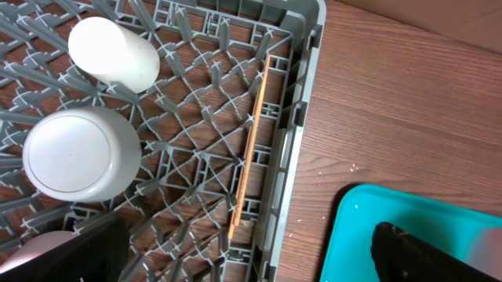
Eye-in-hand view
Estimate the camera's range to the wooden chopstick. No need to be exact. Answer: 332 mm
Relative to my fingertips, how far to the side is the wooden chopstick? No need to be exact. Answer: Right by 7 mm
